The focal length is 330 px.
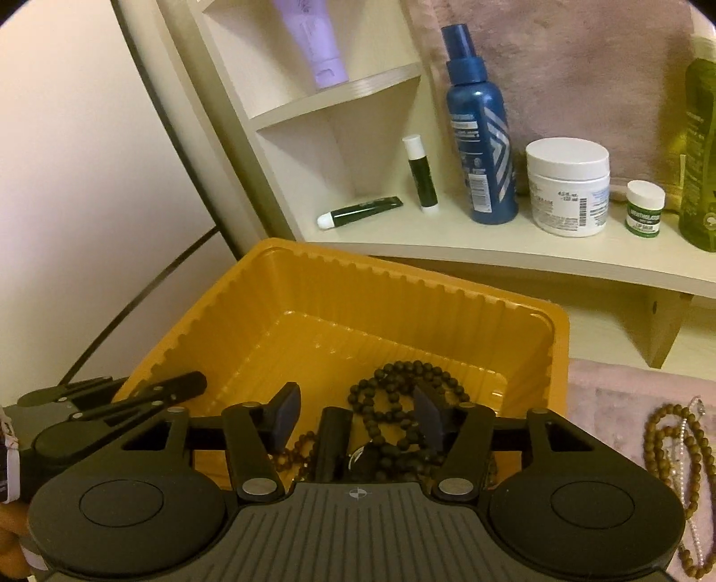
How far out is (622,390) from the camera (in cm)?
19.1

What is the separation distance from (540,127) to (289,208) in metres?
0.23

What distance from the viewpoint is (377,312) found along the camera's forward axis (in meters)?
0.28

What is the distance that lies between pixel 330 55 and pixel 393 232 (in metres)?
0.16

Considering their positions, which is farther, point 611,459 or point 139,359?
point 139,359

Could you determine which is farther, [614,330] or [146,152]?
[146,152]

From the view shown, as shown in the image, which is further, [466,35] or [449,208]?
[449,208]

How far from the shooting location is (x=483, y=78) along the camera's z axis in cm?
17.1

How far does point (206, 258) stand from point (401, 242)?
320mm

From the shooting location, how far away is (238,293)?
0.913 ft

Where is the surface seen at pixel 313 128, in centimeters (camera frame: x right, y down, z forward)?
(-4.1, -17.9, 29.5)

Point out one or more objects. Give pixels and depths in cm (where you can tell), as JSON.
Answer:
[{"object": "tray", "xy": [402, 286], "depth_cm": 25.3}, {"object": "dark beads", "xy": [405, 413]}]

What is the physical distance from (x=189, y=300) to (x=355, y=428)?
33.3 cm

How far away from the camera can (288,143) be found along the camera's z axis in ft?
0.91

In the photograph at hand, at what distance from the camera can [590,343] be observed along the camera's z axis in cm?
23.7

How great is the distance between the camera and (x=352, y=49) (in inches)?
9.26

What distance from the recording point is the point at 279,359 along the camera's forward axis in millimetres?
292

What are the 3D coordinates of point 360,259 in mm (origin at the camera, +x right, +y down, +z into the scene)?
(3, -40, 267)
